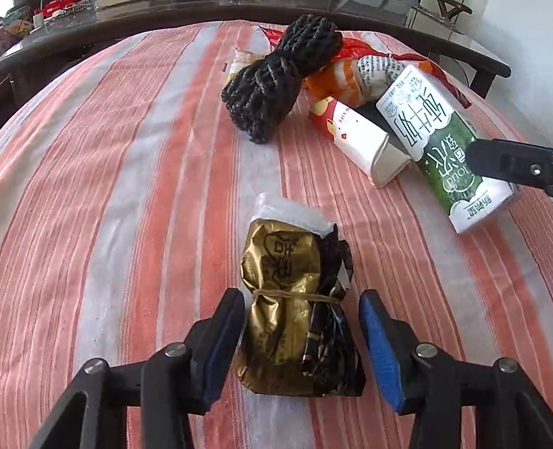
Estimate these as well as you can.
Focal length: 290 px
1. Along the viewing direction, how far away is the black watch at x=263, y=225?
can't see any black watch
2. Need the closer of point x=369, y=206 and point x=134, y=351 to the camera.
point x=134, y=351
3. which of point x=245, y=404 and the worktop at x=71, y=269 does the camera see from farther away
the worktop at x=71, y=269
